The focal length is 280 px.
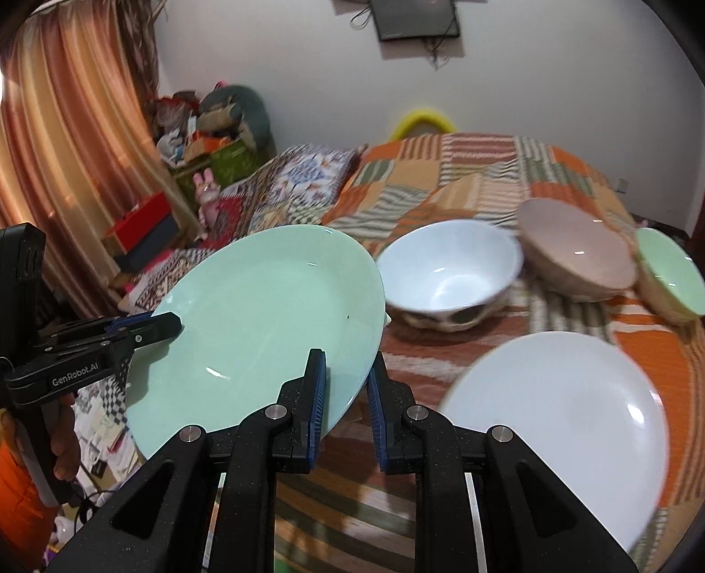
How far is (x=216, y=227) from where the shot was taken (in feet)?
2.799

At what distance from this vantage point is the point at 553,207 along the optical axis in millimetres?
264

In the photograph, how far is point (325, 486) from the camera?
153 mm

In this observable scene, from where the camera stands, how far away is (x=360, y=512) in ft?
0.429

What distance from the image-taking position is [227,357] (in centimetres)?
15.1

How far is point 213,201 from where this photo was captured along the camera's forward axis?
2.856ft

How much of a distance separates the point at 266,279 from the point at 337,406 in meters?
0.115

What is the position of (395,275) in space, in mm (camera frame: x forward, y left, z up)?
(281, -44, 11)

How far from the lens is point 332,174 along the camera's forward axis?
0.713 m

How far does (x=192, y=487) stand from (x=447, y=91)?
1.542 meters

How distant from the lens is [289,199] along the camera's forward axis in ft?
2.202

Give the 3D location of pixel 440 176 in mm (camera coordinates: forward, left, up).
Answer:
(605, -211, 262)

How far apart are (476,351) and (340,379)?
0.490ft

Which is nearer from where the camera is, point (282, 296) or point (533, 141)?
point (282, 296)

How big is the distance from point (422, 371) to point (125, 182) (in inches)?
68.99

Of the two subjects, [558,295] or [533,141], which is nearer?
[558,295]

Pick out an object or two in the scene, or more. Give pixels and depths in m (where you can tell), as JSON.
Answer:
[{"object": "green bowl", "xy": [674, 273]}, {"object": "green plate", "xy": [260, 327], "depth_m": 0.161}, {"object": "white plate", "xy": [562, 426], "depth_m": 0.137}]

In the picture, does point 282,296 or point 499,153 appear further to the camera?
point 499,153
